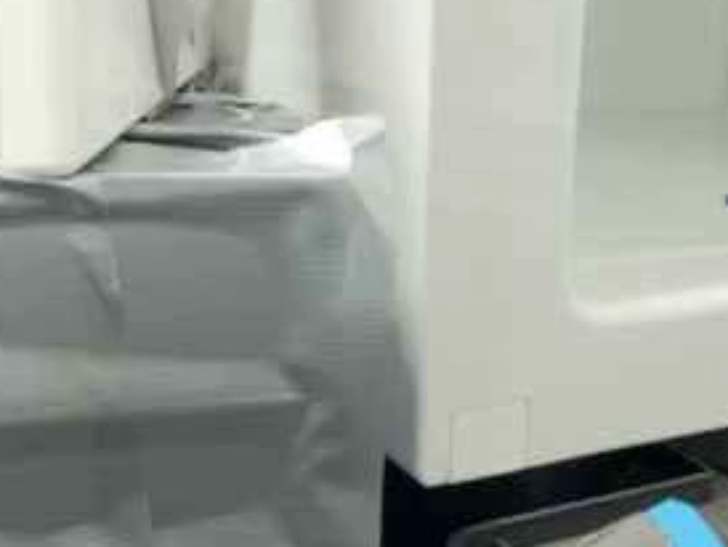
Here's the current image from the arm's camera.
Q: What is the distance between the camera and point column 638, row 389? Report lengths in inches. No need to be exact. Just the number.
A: 10
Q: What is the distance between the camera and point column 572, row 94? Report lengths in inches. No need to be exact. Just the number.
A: 9
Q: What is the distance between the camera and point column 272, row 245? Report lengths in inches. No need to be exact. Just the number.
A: 8
